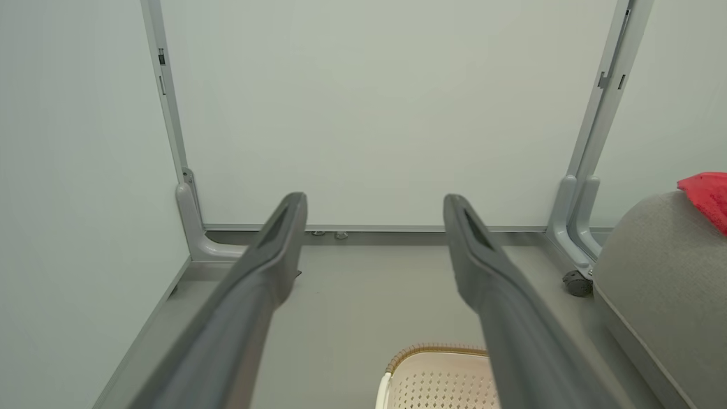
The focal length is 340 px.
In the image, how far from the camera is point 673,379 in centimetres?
50.4

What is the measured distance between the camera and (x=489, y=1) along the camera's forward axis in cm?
67.5

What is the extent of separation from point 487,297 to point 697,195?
60.8 cm

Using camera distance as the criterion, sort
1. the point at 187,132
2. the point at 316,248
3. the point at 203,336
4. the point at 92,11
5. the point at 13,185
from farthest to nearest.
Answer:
the point at 316,248 → the point at 187,132 → the point at 92,11 → the point at 13,185 → the point at 203,336

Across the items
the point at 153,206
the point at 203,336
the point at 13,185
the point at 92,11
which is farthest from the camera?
the point at 153,206

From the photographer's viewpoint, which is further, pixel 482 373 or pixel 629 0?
pixel 629 0

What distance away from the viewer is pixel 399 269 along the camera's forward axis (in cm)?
88.8

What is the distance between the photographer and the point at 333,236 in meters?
1.008

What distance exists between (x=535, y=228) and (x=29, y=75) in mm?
1052

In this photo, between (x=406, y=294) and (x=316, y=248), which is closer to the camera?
(x=406, y=294)

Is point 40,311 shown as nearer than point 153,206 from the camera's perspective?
Yes

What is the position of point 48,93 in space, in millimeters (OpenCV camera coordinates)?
(-362, -127, 374)

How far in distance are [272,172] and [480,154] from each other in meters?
0.507

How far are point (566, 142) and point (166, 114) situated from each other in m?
0.899

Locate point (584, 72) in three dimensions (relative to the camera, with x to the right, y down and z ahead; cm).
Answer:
(50.6, -30.2, 75.4)

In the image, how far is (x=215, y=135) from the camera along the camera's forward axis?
77.3 centimetres

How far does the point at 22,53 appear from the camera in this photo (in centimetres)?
33.7

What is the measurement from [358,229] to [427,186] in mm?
216

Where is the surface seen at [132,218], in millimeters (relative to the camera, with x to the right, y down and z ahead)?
(-375, 22, 552)

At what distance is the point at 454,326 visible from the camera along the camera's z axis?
0.733 metres

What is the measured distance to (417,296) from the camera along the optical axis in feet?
2.644

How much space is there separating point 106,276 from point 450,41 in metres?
0.749

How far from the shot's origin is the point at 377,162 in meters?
0.830
